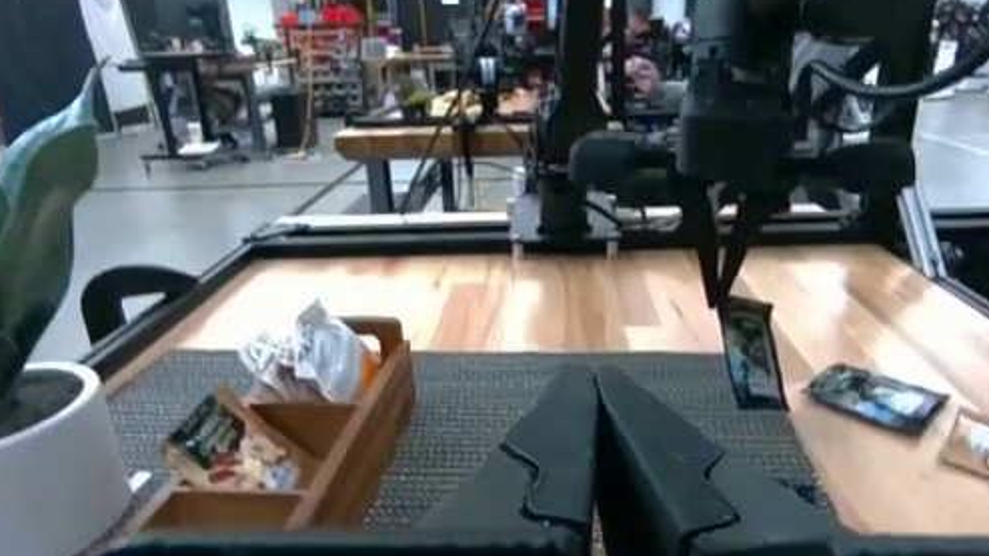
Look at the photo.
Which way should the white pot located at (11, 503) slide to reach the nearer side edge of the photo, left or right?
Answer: left
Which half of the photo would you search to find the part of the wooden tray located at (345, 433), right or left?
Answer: left
